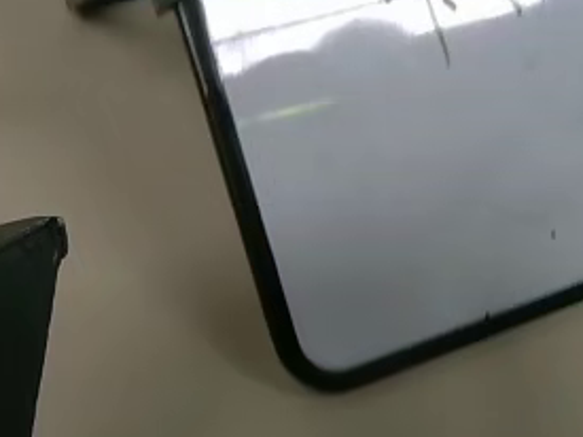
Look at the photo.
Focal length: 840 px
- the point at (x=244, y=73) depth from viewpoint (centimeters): 17.3
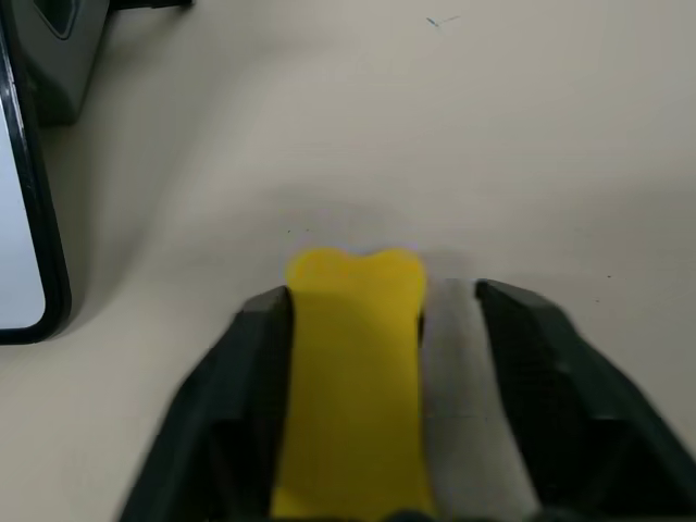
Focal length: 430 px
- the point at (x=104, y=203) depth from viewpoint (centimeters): 14.4
